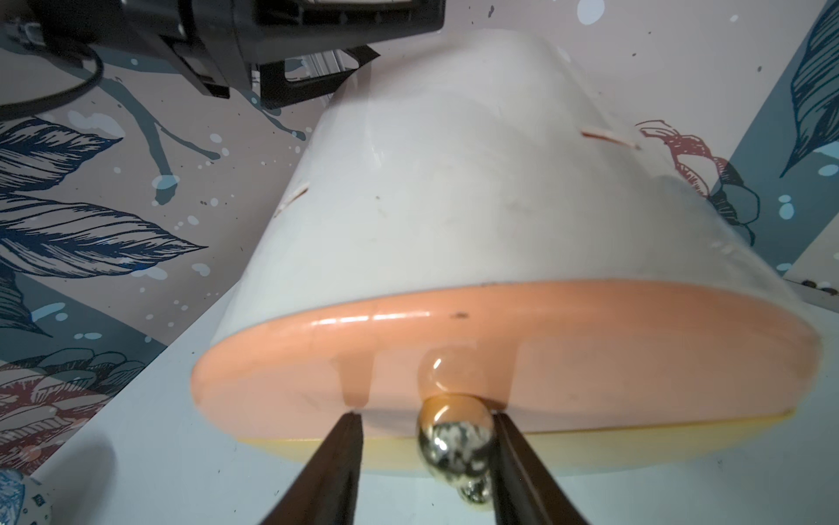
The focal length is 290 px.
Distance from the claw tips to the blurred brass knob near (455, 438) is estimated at 2.1 centimetres.
